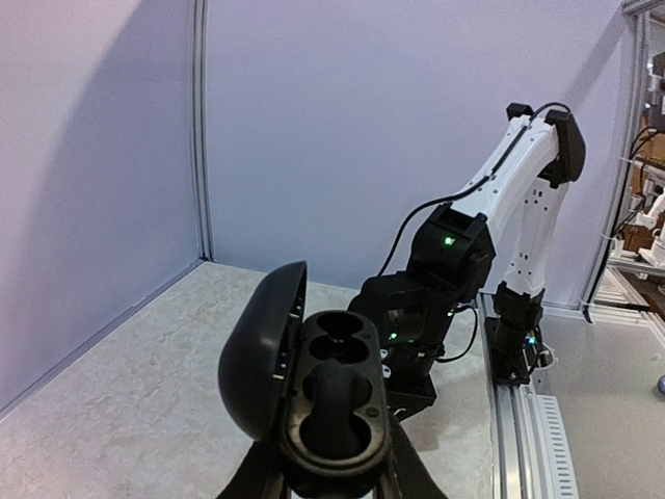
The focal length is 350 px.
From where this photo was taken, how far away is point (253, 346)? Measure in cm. 6.6 cm
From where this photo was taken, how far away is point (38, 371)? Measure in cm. 45.6 cm
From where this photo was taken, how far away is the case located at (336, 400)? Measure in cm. 6.8 cm
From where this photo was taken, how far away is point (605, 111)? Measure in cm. 56.4 cm
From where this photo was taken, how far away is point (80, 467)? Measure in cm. 32.4 cm
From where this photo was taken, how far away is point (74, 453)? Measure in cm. 33.9 cm
